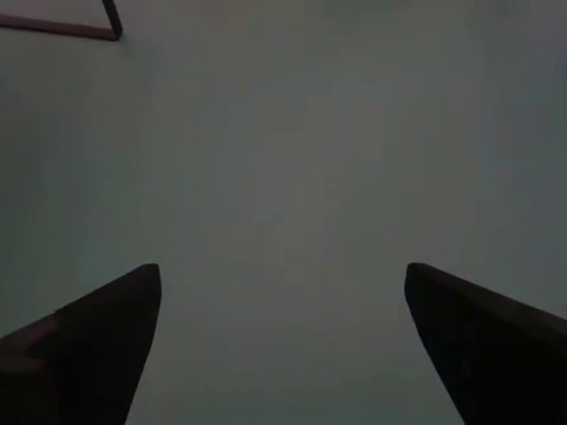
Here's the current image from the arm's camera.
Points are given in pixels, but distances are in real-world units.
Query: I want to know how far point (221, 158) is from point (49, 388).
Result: 170 mm
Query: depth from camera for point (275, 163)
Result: 215 mm
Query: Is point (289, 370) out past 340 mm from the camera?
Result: No
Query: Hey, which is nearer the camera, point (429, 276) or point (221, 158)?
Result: Point (429, 276)
